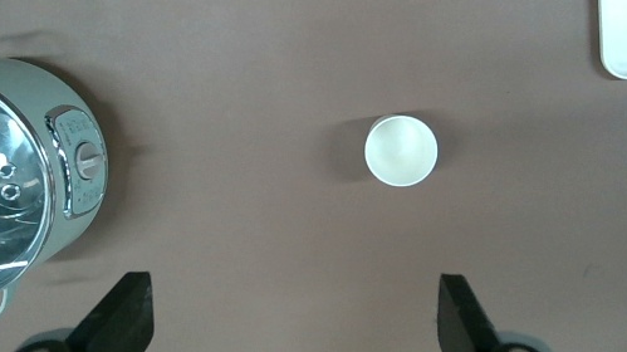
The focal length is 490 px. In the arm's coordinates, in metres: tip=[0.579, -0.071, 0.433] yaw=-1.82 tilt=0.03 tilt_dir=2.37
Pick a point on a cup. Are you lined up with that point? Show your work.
Cup: at (401, 148)
Where the gripper would land: (323, 124)
Error right in the image ≈ 0.089 m
Error up in the image ≈ -0.023 m
Image right, in the arm's axes = (cos(yaw), sin(yaw)) = (cos(-1.82), sin(-1.82)) = (-0.247, -0.969)
Image up, in the arm's axes = (-sin(yaw), cos(yaw)) = (0.969, -0.247)
Move = error right × image right + error up × image up = 0.089 × (-0.247, -0.969) + (-0.023) × (0.969, -0.247) = (-0.044, -0.081) m
Target = tip + move = (0.579, -0.071) + (-0.044, -0.081) = (0.535, -0.152) m
Distance to move = √((-0.044)² + (-0.081)²) = 0.092 m
Lined up (within 0.02 m)? 0.092 ≥ 0.02, so no
